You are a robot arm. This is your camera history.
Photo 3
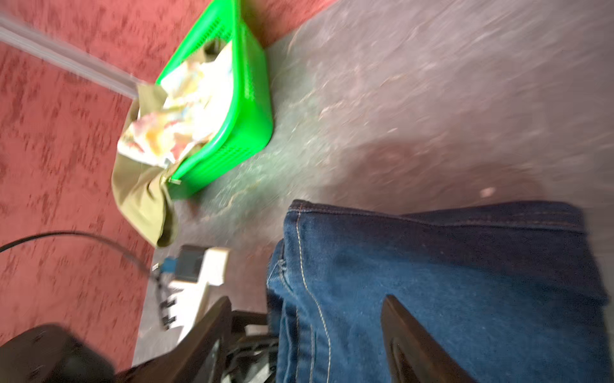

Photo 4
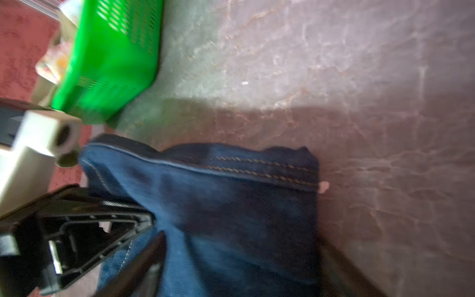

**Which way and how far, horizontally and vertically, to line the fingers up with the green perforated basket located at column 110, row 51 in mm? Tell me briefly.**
You'd go 149 millimetres to the left and 90 millimetres up.

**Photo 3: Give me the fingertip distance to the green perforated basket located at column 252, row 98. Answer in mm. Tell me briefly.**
Something like 268 millimetres.

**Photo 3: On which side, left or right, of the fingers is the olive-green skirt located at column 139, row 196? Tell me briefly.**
It's left for the olive-green skirt located at column 139, row 196.

